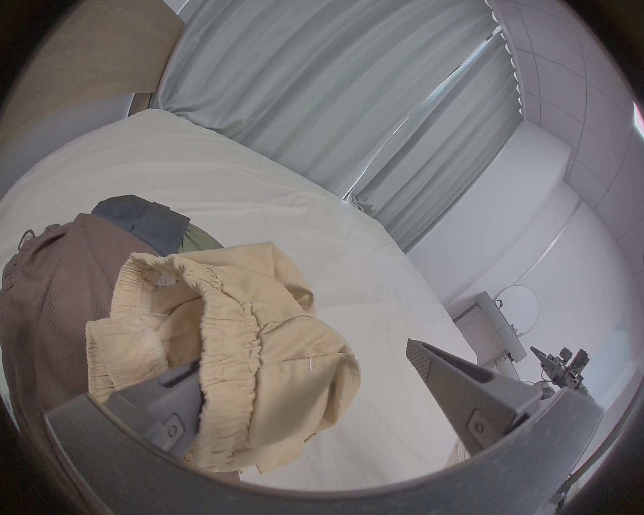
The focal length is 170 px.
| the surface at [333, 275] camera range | 45.5cm |
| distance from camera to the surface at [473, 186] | 163.9cm |
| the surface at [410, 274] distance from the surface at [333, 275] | 77.7cm |
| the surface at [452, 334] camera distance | 77.4cm |
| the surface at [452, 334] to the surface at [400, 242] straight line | 142.3cm |
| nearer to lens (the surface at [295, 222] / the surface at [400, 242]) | The surface at [295, 222] |
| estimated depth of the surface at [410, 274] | 102.5cm |
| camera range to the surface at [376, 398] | 25.4cm |
